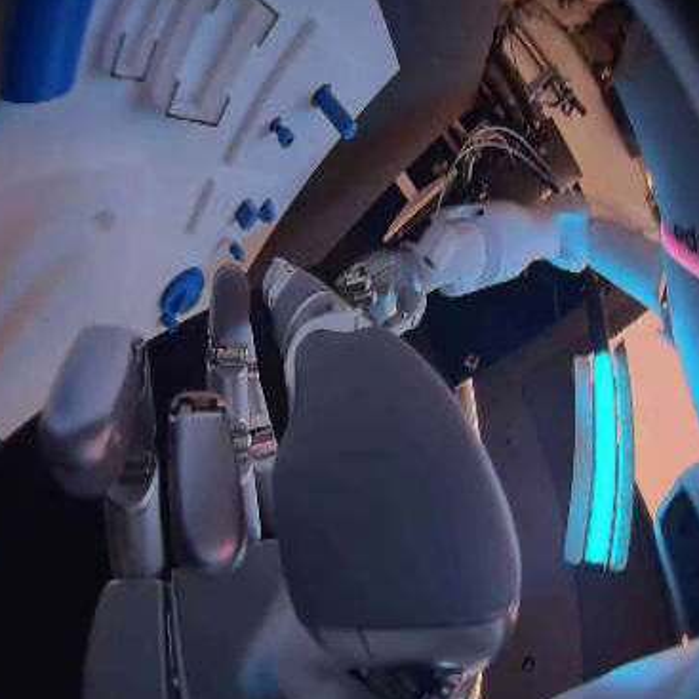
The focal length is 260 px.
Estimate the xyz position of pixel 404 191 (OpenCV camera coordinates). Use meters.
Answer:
(0.380, -0.825, 1.583)

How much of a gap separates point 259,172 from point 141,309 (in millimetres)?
170

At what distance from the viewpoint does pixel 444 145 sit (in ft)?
4.556

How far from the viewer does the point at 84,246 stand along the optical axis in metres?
0.104

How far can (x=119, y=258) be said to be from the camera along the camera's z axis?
140 millimetres

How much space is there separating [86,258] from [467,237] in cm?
43.8

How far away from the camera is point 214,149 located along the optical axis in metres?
0.156

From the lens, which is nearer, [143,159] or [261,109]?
[143,159]

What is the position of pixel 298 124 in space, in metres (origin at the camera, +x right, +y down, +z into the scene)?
(-0.040, -0.168, 0.204)

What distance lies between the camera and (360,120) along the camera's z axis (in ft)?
0.951

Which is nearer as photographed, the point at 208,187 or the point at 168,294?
the point at 208,187

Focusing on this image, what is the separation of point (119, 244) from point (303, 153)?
7.91 inches

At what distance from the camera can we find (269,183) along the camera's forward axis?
0.820 ft

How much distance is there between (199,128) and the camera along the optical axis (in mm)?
131

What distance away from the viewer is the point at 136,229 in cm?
14.2

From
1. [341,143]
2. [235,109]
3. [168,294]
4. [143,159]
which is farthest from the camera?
[341,143]

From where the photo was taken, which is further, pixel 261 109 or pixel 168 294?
pixel 168 294

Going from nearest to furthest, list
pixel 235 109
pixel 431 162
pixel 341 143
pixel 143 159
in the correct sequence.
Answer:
pixel 143 159
pixel 235 109
pixel 341 143
pixel 431 162

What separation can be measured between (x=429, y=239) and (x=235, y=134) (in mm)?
286

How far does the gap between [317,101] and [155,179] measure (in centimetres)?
14.4

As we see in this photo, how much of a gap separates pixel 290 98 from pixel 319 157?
12.4 centimetres

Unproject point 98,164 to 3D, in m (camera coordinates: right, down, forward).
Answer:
(-0.131, -0.089, 0.083)

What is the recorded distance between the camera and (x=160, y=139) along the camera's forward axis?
0.367 feet
